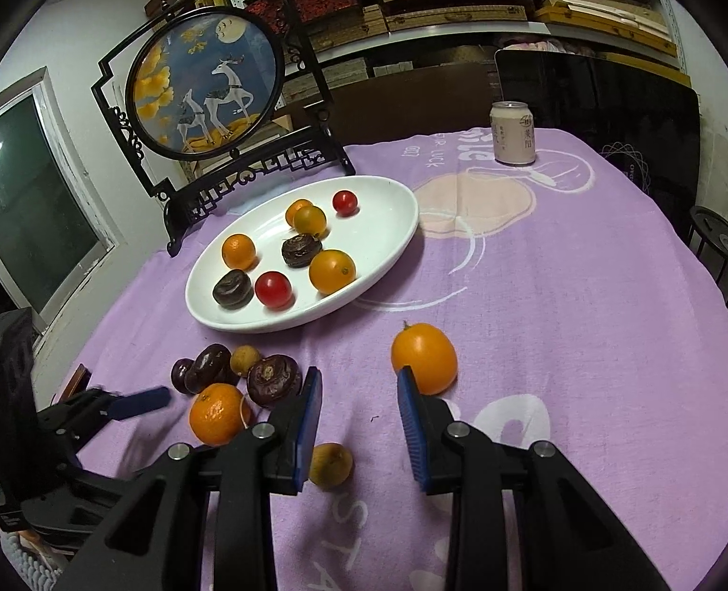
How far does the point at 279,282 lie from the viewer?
0.756 feet

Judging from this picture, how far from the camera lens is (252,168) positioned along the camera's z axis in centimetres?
49.1

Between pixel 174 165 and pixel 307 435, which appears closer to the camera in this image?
pixel 307 435

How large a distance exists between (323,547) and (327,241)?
0.273 metres

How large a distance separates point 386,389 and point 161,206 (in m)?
1.550

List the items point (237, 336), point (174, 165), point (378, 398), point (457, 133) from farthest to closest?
point (174, 165)
point (457, 133)
point (237, 336)
point (378, 398)

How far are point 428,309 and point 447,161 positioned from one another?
30.4cm

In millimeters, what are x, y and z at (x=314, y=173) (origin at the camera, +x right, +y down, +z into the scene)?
(-94, -237, 524)

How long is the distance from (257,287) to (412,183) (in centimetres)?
25.1

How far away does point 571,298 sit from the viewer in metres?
0.169

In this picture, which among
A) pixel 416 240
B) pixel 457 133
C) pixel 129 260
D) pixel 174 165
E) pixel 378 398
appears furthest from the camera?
pixel 174 165

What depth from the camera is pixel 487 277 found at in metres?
0.211

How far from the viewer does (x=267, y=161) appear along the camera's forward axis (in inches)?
19.33

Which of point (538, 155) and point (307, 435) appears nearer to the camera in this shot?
point (307, 435)

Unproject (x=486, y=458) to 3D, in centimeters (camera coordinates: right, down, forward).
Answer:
(3.3, 4.3, 6.4)

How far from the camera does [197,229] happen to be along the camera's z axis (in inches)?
21.27

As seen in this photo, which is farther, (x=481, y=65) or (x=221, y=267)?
(x=481, y=65)

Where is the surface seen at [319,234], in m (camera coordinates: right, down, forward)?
(-0.047, -0.066, 0.306)

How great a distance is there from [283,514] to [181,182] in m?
1.662

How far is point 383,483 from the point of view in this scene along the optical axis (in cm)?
12.9

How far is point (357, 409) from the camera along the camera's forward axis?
16.7cm

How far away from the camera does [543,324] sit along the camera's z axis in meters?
0.164
